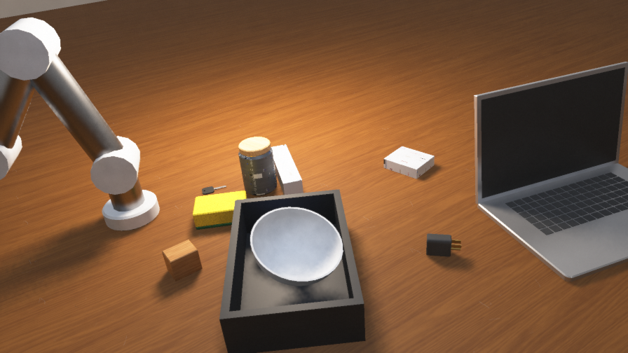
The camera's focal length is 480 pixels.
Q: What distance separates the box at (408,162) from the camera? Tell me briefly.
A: Roughly 109.2cm from the viewpoint.
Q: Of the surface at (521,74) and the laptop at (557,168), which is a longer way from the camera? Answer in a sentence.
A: The surface at (521,74), it's more distant.
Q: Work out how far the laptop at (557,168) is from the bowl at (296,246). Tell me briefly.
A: roughly 57.7cm
